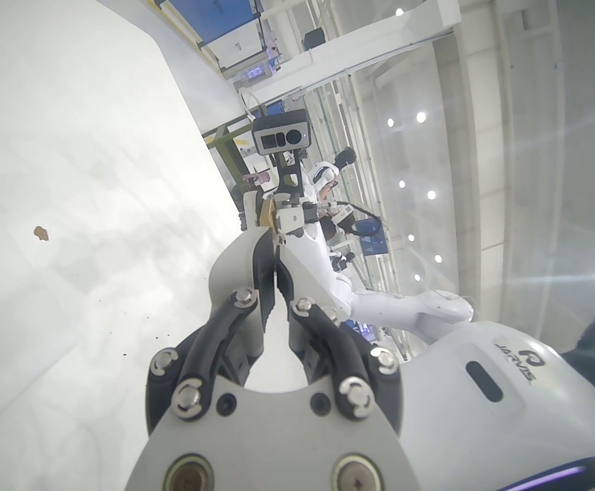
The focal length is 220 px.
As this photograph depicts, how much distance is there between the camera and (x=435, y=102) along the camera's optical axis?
3.746 meters

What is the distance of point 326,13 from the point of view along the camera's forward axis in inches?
153.61

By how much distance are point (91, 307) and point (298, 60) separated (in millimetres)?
4710

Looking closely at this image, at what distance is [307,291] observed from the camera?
0.099 meters

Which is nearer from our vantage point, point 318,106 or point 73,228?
point 73,228

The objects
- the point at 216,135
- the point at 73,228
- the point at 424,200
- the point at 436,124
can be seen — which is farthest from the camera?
the point at 424,200

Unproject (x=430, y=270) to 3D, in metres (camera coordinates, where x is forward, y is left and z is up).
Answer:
(5.142, -3.527, -0.539)

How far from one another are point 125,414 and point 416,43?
4999mm

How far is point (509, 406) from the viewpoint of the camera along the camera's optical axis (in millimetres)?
273

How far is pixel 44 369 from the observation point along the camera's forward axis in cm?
15.7

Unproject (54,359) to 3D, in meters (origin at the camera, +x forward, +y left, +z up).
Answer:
(0.167, 0.187, -0.092)

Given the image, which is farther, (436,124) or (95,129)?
(436,124)

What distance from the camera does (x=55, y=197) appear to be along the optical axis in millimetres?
210

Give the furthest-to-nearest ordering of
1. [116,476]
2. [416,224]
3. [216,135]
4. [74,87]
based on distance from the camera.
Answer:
[416,224] > [216,135] > [74,87] > [116,476]

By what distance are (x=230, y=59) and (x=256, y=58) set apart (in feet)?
1.659

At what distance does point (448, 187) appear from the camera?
4.136 meters

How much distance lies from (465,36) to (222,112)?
374.8cm

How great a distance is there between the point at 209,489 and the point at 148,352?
0.885 feet

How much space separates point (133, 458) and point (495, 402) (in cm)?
45.7

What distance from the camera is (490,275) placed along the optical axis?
4.133 m

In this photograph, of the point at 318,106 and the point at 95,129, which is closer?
the point at 95,129

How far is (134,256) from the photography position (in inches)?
11.37

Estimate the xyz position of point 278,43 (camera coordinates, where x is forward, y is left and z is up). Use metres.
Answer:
(4.202, 0.061, 4.061)
